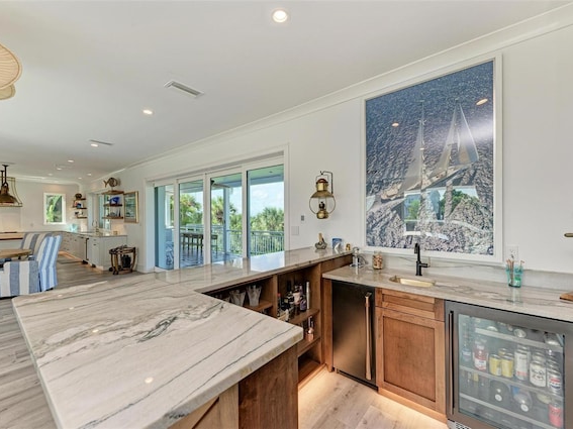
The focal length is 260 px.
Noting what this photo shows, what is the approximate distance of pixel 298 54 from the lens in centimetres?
209

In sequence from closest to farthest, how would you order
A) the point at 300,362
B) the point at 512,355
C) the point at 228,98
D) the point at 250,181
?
the point at 512,355 < the point at 300,362 < the point at 228,98 < the point at 250,181

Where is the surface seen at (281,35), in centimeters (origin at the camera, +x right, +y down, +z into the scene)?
(-4, -131, 187)

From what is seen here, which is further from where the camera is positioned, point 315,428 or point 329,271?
point 329,271

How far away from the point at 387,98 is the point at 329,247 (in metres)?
1.64

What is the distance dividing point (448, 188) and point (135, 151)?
536cm

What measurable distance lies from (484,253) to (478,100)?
1.22 meters

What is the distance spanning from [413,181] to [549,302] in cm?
123

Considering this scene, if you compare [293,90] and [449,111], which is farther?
[293,90]

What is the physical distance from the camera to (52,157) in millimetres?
5478

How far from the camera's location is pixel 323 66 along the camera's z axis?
2267mm

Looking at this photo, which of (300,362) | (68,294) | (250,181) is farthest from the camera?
(250,181)

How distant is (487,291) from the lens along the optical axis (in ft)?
5.75

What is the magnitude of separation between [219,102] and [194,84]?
43 cm

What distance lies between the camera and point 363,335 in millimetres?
2068

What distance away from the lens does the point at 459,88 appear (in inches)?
83.8

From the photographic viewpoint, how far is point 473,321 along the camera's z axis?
1.71 metres

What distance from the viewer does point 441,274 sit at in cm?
222

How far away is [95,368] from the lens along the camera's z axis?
2.20 ft

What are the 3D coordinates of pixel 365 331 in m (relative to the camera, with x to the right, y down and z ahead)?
(0.63, 0.94, 2.05)

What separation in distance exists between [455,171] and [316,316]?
1.70 m

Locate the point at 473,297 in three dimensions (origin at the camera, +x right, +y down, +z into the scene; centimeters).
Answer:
(119, 53, 164)

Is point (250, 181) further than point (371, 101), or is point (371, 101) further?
point (250, 181)
